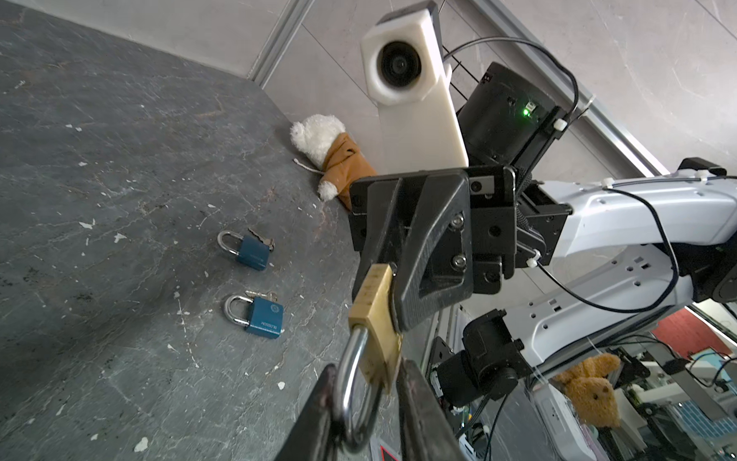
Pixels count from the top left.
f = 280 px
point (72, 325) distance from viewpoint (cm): 20.7
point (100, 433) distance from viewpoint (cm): 18.5
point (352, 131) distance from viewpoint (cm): 73.9
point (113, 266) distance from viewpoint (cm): 24.8
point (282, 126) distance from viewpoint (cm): 67.8
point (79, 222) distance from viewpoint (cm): 25.0
